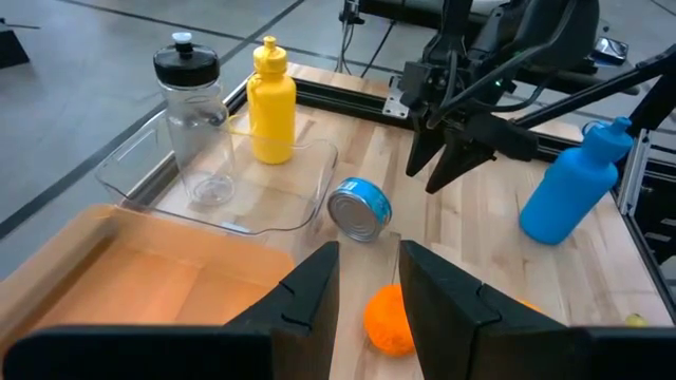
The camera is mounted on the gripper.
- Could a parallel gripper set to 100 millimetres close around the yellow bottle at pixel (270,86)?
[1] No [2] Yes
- 2
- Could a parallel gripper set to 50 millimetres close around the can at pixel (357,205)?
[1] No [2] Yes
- 1
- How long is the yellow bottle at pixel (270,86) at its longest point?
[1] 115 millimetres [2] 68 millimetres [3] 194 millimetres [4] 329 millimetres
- 3
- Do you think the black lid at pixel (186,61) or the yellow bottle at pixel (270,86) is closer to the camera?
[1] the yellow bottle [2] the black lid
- 2
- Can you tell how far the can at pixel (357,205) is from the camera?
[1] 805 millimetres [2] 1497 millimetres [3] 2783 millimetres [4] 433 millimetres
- 4
